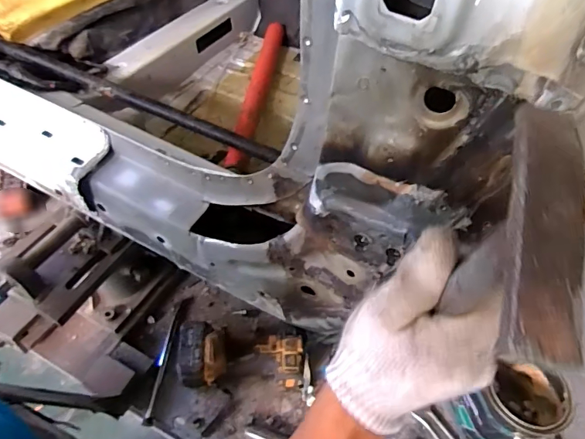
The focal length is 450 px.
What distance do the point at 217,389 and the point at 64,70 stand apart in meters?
0.662

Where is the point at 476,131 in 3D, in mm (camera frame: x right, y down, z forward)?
(117, -56, 280)

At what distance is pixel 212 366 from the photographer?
876 mm

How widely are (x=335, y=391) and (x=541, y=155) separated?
7.53 inches

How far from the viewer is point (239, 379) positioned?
2.986ft

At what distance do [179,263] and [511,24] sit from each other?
1.801 feet

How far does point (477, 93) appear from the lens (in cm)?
26.3

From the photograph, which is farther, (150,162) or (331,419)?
(150,162)

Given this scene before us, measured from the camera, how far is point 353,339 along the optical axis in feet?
0.904

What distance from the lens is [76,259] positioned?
2.614 ft

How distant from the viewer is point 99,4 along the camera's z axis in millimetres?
853

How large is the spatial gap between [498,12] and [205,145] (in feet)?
2.283

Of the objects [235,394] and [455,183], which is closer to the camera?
[455,183]

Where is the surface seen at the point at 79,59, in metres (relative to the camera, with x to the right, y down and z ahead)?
(-0.409, -0.307, 0.865)

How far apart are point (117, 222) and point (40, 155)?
0.521ft

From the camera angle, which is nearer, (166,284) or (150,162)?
(150,162)

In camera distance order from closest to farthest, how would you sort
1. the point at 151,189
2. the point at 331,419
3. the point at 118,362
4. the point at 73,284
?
the point at 331,419 < the point at 151,189 < the point at 73,284 < the point at 118,362

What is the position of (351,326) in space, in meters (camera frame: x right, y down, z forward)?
(0.037, 0.067, 0.278)

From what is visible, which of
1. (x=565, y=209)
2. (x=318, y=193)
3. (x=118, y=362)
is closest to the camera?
(x=565, y=209)

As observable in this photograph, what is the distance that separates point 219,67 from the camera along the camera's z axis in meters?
1.026

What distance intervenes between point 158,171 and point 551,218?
578 mm

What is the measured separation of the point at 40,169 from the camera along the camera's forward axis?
70.6cm

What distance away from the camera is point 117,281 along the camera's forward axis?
100.2cm
